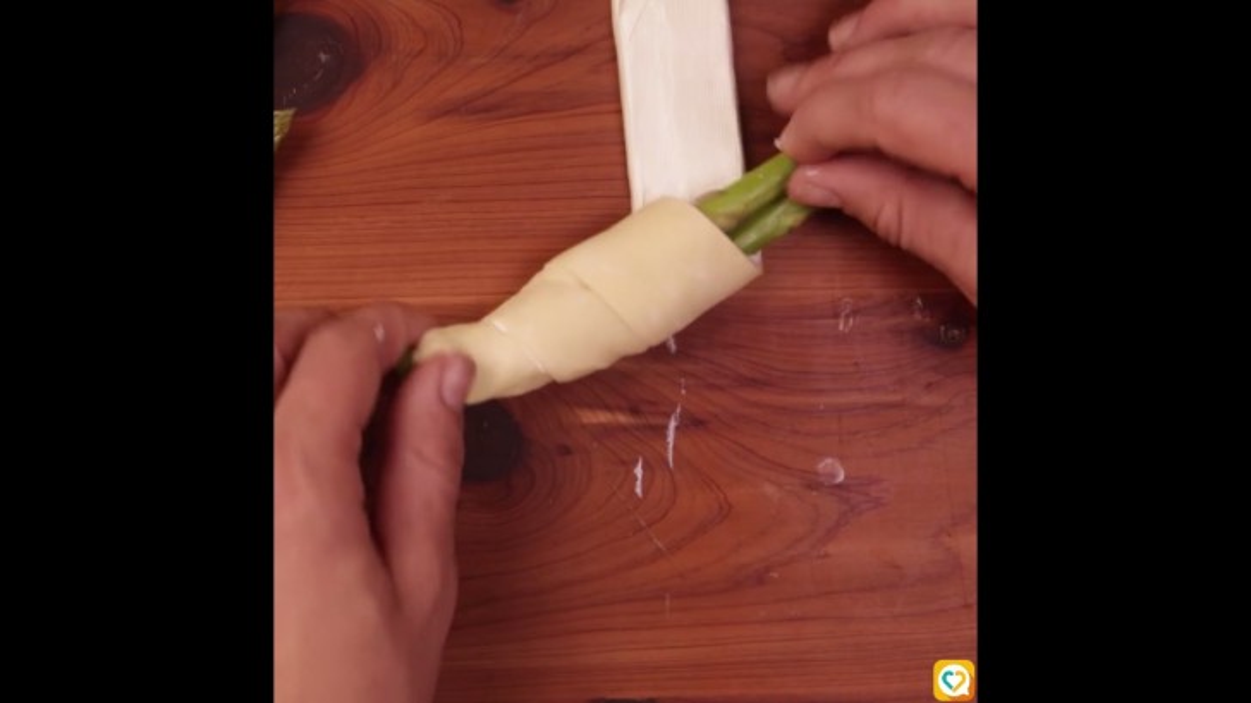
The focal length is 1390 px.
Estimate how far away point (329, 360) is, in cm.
32.6
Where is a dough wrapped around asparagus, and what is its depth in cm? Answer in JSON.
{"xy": [622, 289], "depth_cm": 35.4}
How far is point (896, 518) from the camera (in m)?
0.378
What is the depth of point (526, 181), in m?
0.386
